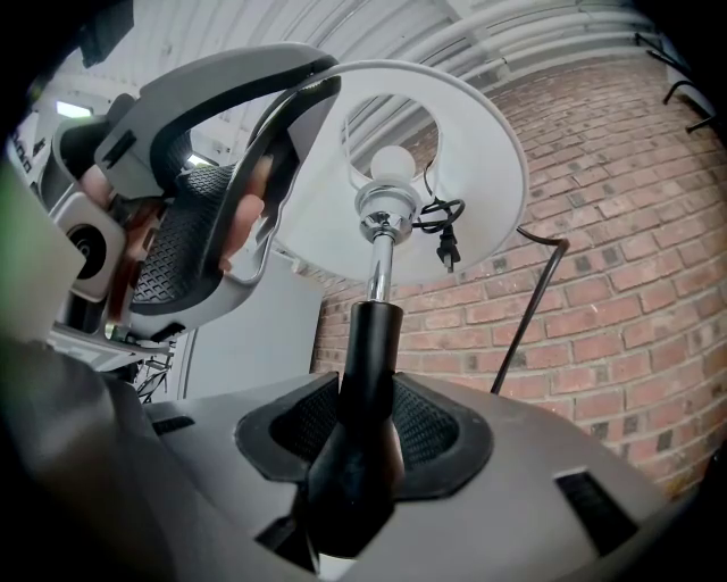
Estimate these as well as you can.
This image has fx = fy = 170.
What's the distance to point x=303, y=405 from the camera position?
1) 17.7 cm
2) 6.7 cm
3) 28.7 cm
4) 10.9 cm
2) 6.7 cm

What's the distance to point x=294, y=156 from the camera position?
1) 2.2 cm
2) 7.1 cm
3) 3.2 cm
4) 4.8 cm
2) 7.1 cm

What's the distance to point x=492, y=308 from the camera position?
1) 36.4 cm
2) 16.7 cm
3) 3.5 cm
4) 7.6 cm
1) 36.4 cm

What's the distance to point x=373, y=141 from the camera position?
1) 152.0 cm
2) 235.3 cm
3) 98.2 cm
3) 98.2 cm

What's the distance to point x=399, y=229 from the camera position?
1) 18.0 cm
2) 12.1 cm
2) 12.1 cm

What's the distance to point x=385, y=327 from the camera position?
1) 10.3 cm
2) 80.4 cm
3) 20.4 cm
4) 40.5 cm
1) 10.3 cm

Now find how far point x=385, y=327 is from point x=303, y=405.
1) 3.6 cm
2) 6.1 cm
2) 6.1 cm

